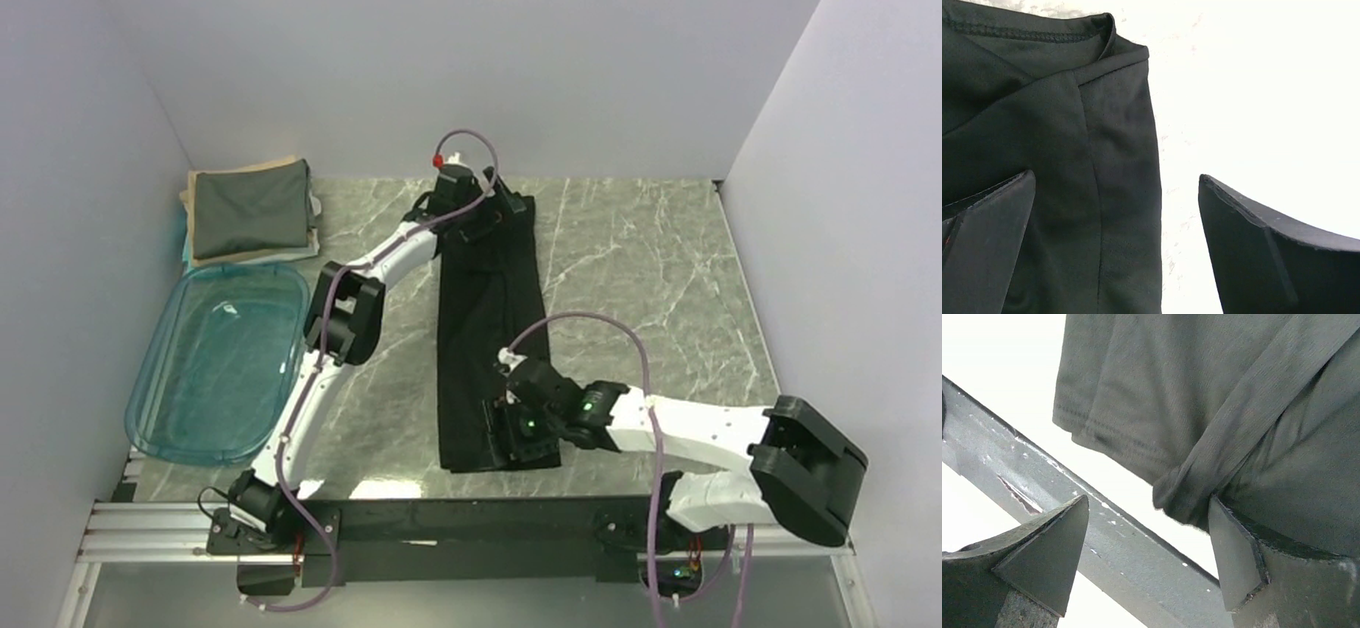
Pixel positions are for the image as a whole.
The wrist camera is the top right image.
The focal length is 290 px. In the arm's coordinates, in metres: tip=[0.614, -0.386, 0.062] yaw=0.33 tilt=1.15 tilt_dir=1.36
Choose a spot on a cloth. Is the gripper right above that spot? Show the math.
Cloth: at (1038, 114)
Going straight down, the gripper lands at: (1080, 175)
Error right in the picture ≈ -0.029 m
Error up in the picture ≈ 0.032 m
Picture right, in the arm's axes = (cos(yaw), sin(yaw)) = (cos(0.33), sin(0.33)) = (0.946, 0.324)
Picture up, in the arm's axes = (-sin(yaw), cos(yaw)) = (-0.324, 0.946)
Move = error right × picture right + error up × picture up = -0.029 × (0.946, 0.324) + 0.032 × (-0.324, 0.946) = (-0.038, 0.021) m
Goal = tip + move = (0.614, -0.386) + (-0.038, 0.021) = (0.576, -0.365) m
Distance to move = √((-0.038)² + 0.021²) = 0.043 m
Lined up (within 0.02 m)? 0.043 ≥ 0.02, so no
